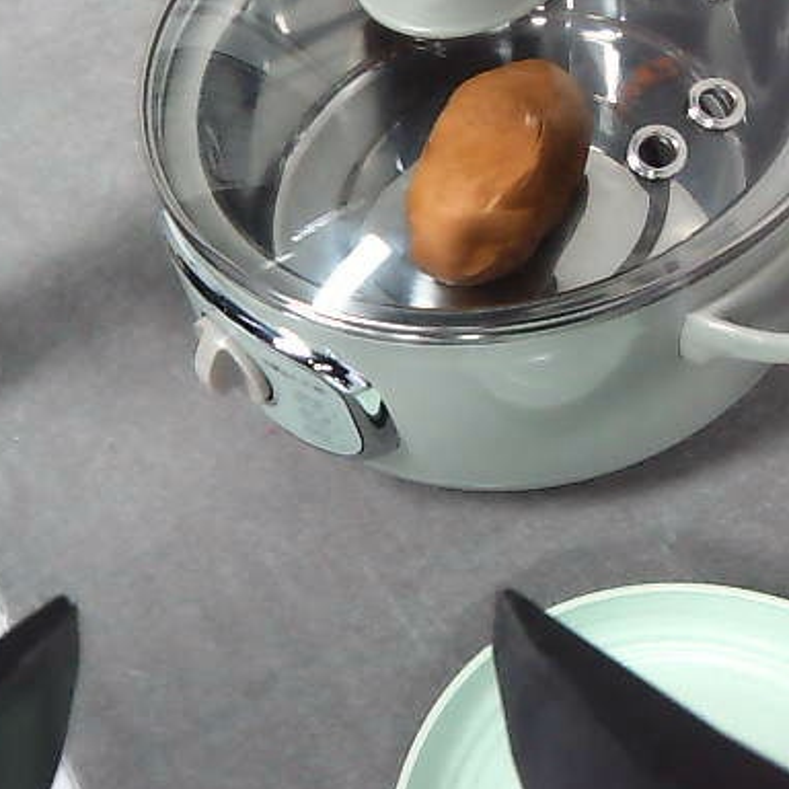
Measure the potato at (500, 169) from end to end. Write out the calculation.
Actual span ≈ 8.8 cm
Edges: (444, 282), (552, 65)
Apparent span = sqrt((552 - 444)^2 + (282 - 65)^2) = 242 px
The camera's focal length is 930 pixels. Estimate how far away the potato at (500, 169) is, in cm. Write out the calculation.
Distance from the camera = focal length * actual span / apparent span = 930 * 8.8 / 242 = 33.8 cm
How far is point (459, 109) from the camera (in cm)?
34.5
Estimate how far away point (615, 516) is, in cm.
36.5
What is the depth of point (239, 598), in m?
0.391
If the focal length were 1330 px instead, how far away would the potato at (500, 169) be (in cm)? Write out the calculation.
Distance from the camera = focal length * actual span / apparent span = 1330 * 8.8 / 242 = 48.4 cm
